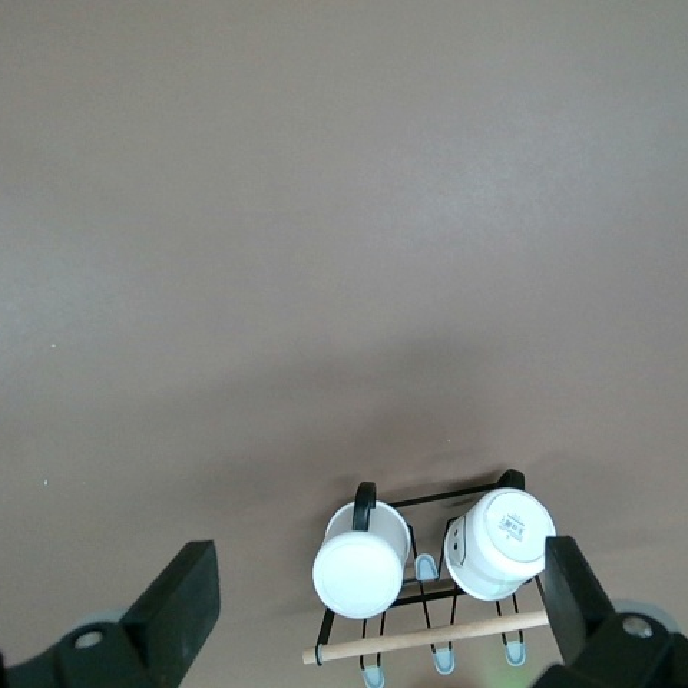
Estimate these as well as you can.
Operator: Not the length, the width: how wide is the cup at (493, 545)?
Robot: 3.2 in
